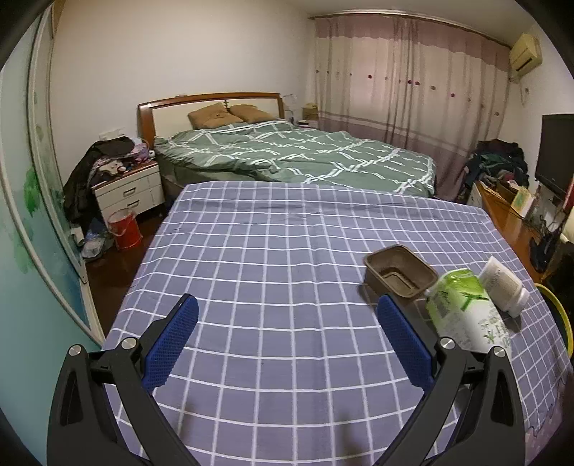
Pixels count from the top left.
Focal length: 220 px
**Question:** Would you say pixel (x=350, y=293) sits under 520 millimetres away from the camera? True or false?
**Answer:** True.

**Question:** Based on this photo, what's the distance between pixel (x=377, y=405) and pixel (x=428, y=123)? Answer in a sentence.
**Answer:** I'd say 3041 millimetres.

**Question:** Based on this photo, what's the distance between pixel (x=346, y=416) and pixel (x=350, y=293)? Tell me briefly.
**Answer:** Best guess: 121 millimetres.

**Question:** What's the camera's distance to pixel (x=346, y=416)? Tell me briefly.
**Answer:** 109 millimetres or so.

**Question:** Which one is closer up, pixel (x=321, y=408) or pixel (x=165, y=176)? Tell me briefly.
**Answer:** Should be pixel (x=321, y=408).

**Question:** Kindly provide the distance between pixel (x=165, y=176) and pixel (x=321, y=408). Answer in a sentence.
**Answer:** The distance is about 1815 millimetres.

